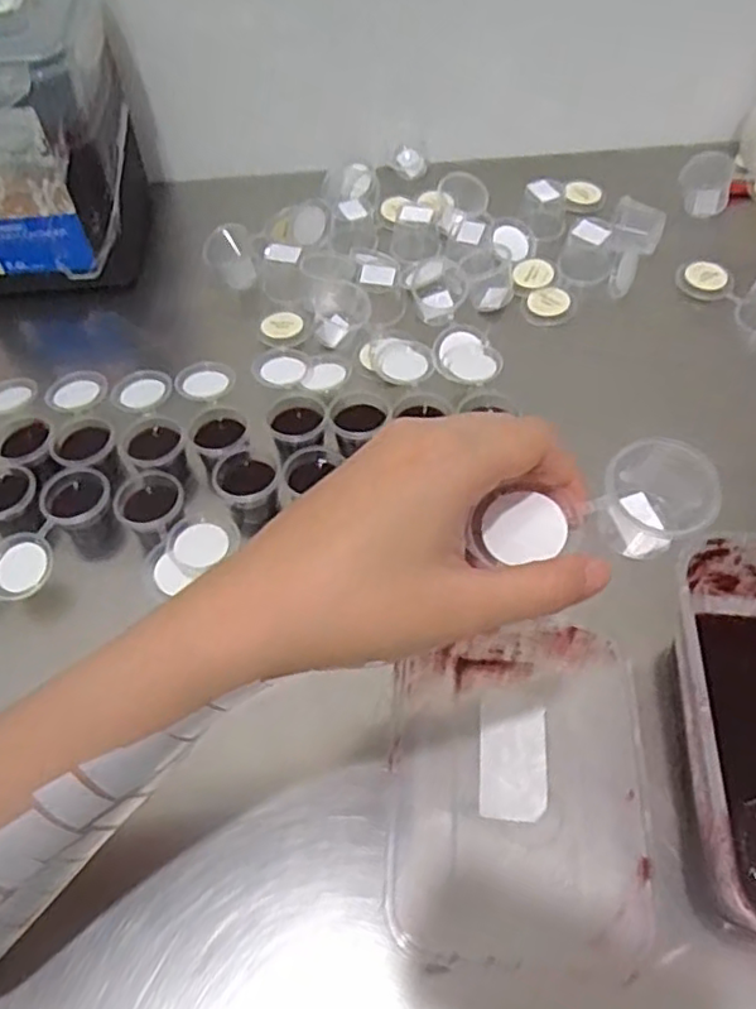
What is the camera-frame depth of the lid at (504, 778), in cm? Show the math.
Opposite edges: (524, 626), (524, 967)
Actual size across the line of sight ≈ 16.5 cm
Size in the image = 967 − 626 = 341 px
Focal length ≈ 750 px
Distance from the camera = focal length × actual size ÷ size in the image = 750 × 16.5 ÷ 341 = 36.3 cm
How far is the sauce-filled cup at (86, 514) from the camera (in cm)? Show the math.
Opposite edges: (85, 468), (85, 560)
Actual size across the line of sight ≈ 5.6 cm
Size in the image = 560 − 468 = 92 px
Distance from the camera = focal length × actual size ÷ size in the image = 750 × 5.6 ÷ 92 = 45.7 cm
